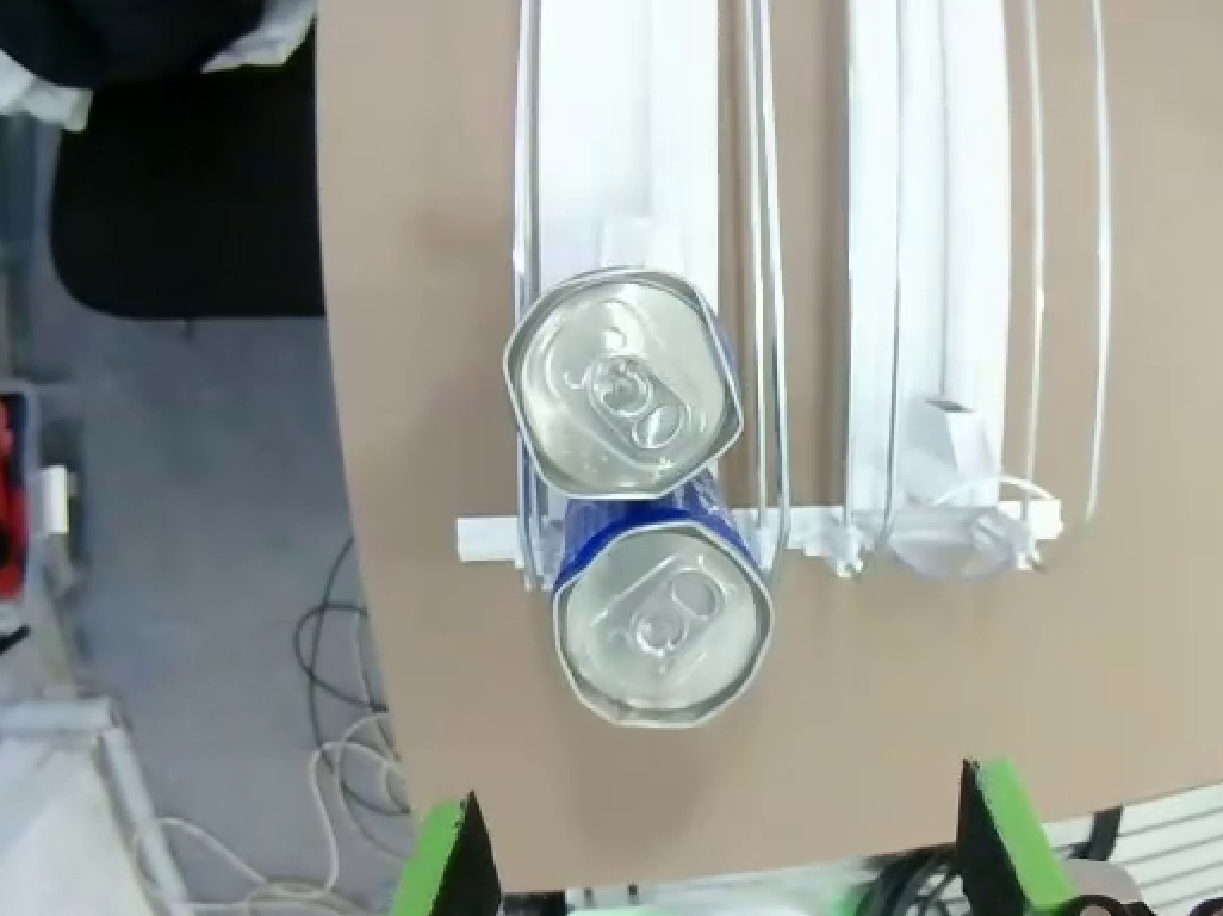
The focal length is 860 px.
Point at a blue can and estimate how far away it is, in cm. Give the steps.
Pixel: (663, 599)
Edges: (637, 502), (685, 726)
Size in pixels = √((685 - 637)² + (726 - 502)²) = 229 px
Actual size ≈ 5.5 cm
Distance from the camera = focal length · actual size / size in pixels = 860 · 5.5 / 229 = 20.7 cm
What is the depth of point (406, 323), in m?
0.303
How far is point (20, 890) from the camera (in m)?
0.986
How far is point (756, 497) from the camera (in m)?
0.333
